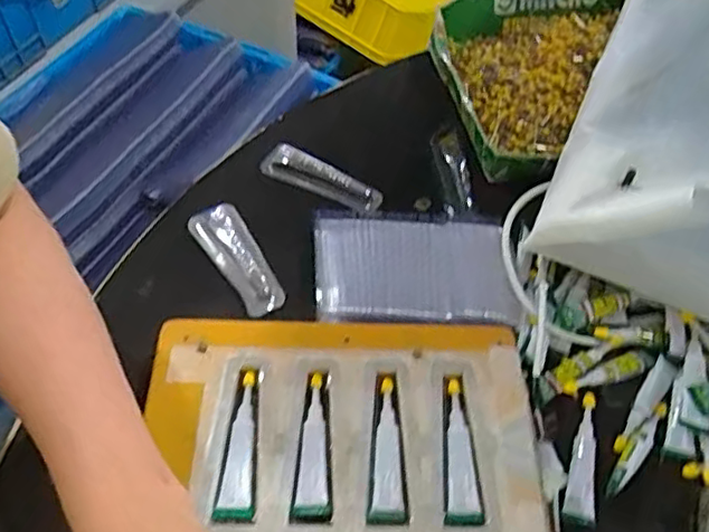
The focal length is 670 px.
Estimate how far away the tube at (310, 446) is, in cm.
38.3
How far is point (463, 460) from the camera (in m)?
0.39
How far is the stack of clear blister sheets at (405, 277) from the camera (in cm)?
47.8
